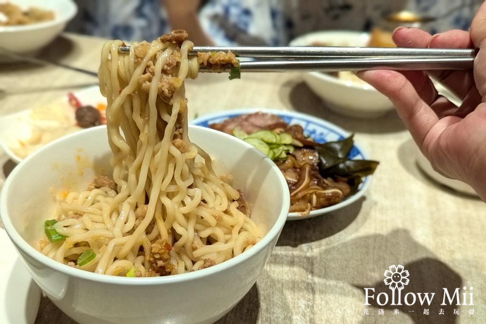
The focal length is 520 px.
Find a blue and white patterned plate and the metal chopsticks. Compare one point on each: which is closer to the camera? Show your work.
Blue and white patterned plate: pixel (310, 130), depth ≈ 43.3 cm
Metal chopsticks: pixel (345, 58), depth ≈ 30.5 cm
Depths: 30.5 < 43.3
Answer: metal chopsticks
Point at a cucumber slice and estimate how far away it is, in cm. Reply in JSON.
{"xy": [266, 136], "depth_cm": 38.9}
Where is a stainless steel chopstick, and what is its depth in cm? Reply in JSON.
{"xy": [337, 51], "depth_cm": 30.4}
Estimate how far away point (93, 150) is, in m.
0.31
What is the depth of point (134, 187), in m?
0.30
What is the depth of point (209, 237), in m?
0.30
